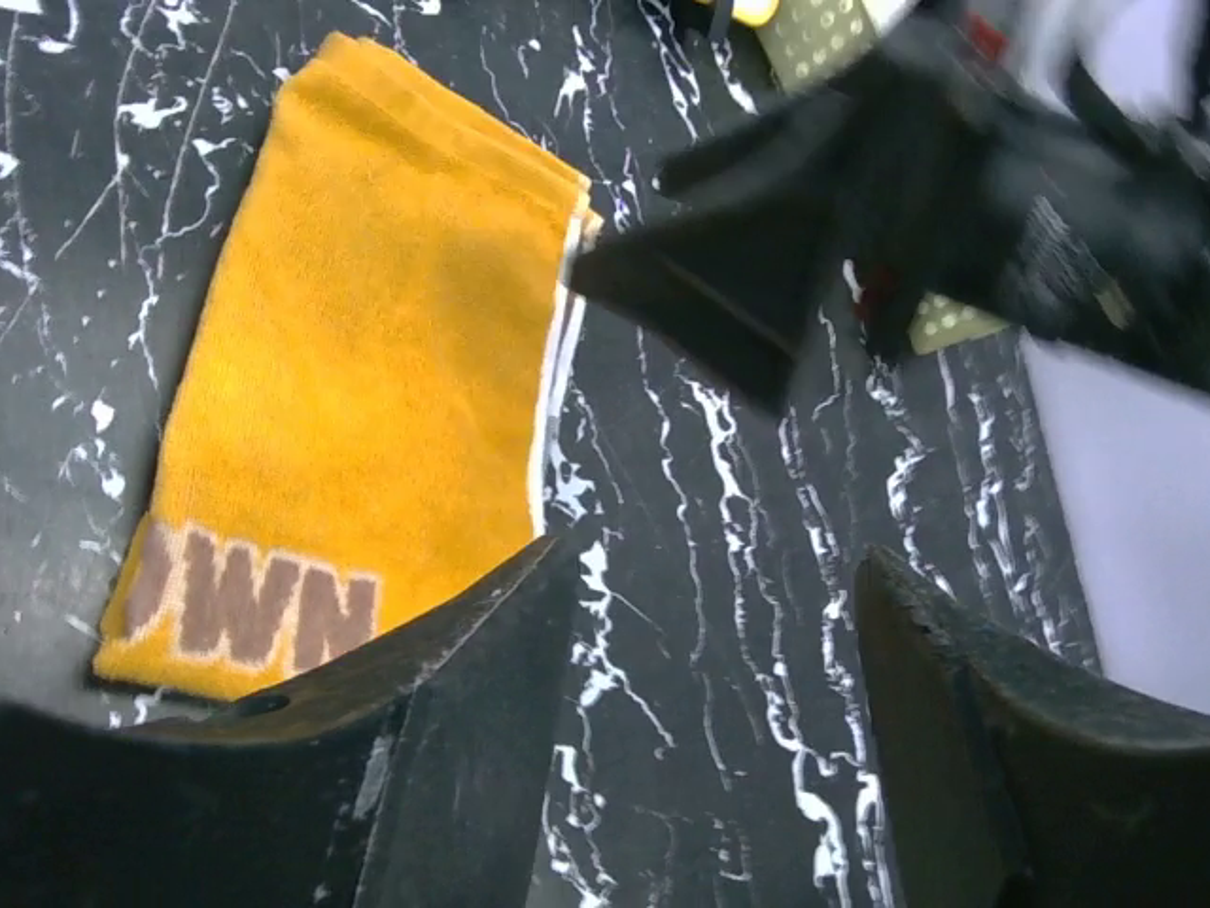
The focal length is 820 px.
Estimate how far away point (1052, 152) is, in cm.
17.9
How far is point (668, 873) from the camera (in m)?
0.345
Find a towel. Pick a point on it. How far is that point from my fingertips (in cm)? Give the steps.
Where the fingertips would meet: pixel (711, 565), depth ~ 14.9 cm
Towel: pixel (379, 364), depth ~ 29.6 cm
Forward = object depth - fingertip depth = 29.6 - 14.9 = 14.7 cm
Right of the fingertips ~ -12.3 cm
Down from the fingertips ~ -5.4 cm
Total distance = sqrt(forward**2 + right**2 + down**2) = sqrt(14.7**2 + (-12.3)**2 + (-5.4)**2) = 19.9 cm
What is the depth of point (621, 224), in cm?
42.2
